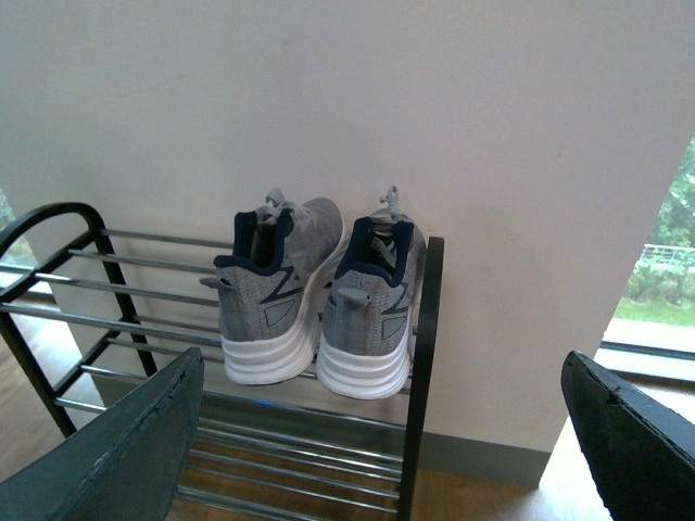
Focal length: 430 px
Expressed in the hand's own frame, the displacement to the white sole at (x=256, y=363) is 8 cm left, 18 cm down and 19 cm forward.
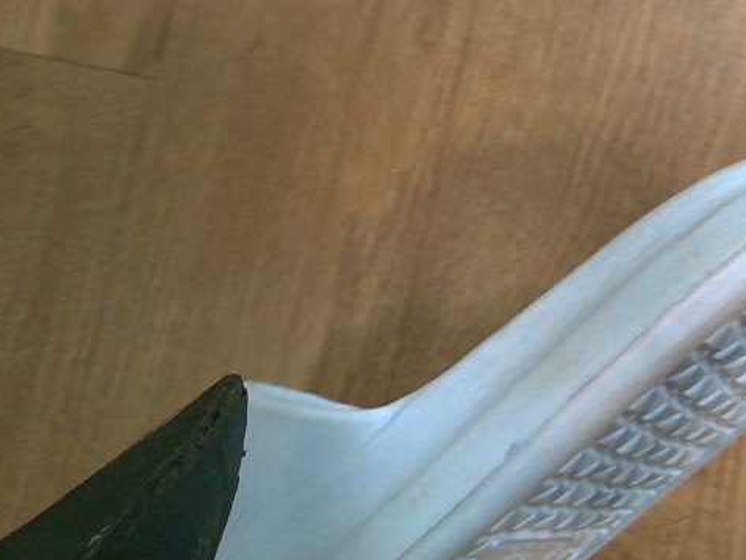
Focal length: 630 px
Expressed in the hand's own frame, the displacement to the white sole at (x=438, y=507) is 1 cm left, 3 cm down and 0 cm forward.
